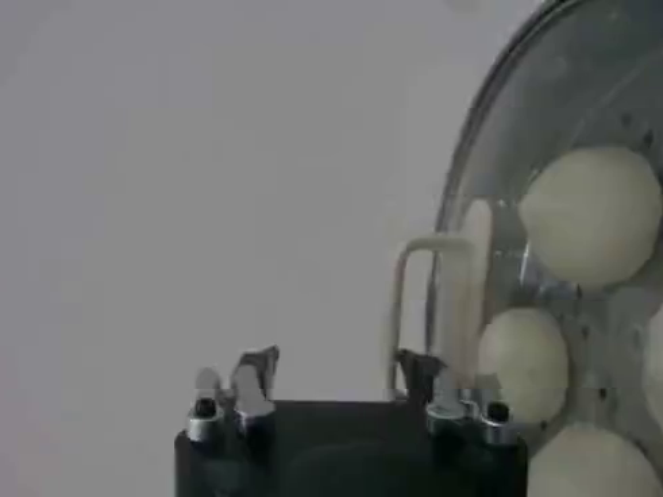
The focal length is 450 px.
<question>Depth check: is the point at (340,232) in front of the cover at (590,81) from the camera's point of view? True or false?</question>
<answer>false</answer>
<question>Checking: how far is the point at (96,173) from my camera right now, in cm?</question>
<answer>approx. 54.4 cm</answer>
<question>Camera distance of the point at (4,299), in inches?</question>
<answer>approx. 22.2 in</answer>
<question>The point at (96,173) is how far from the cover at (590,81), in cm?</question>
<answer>approx. 52.4 cm</answer>
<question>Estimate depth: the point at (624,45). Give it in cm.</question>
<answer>approx. 25.5 cm</answer>
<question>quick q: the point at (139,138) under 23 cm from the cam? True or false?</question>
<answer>false</answer>
